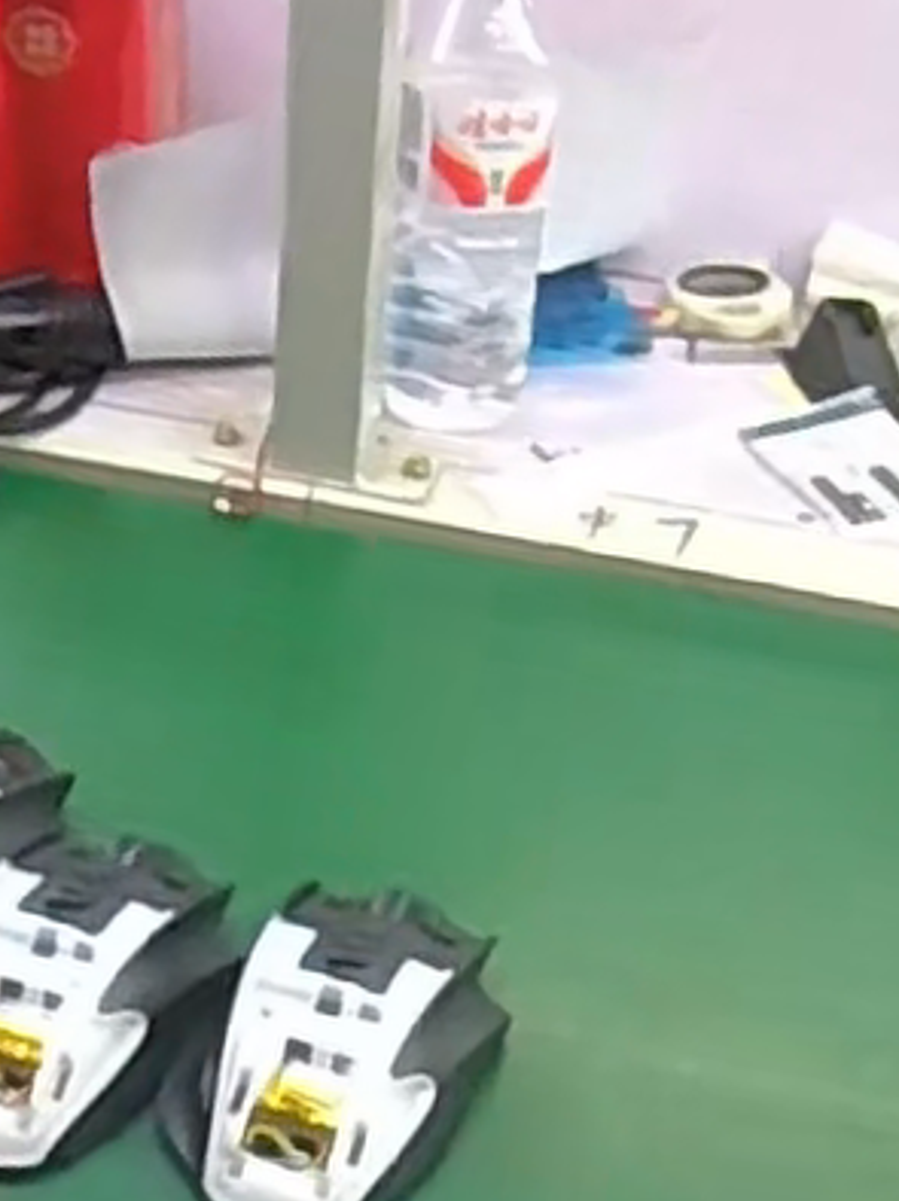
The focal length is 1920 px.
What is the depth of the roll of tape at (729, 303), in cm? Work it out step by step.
Endpoints: (665, 297), (792, 308)
Actual size ≈ 6.4 cm
Size in pixels = √((792 - 665)² + (308 - 297)²) = 127 px
Distance from the camera = focal length × actual size / size in pixels = 1920 × 6.4 / 127 = 96.8 cm
